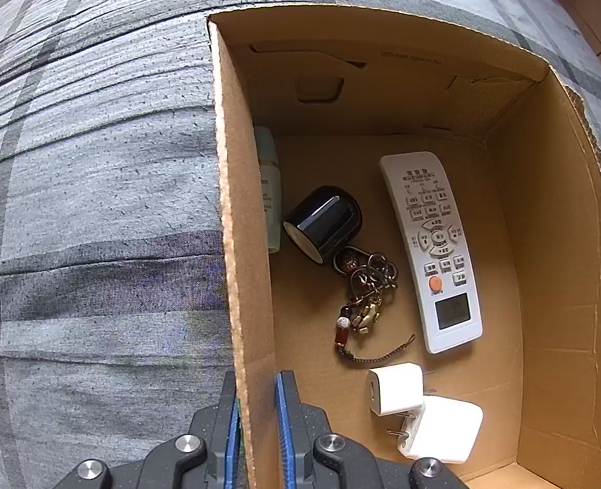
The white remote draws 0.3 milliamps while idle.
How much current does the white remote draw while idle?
0.3 milliamps
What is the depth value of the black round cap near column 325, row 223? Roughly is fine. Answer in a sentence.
The black round cap near column 325, row 223 appears at a camera distance of 18 cm.
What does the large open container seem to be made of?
Brown cardboard
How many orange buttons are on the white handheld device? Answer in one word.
One
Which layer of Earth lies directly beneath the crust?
The mantle
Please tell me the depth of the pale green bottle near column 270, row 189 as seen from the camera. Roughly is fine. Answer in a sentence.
Measured from the camera, the pale green bottle near column 270, row 189 is 19 cm away.
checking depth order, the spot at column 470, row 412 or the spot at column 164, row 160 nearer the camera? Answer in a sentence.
Weighing the spot at column 470, row 412 against the spot at column 164, row 160 for camera distance, the nearer is the spot at column 470, row 412.
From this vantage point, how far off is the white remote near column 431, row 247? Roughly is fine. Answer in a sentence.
The range from the camera to the white remote near column 431, row 247 is 20 cm.
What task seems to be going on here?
The gripper seems to be grasping or moving the side of an open box.
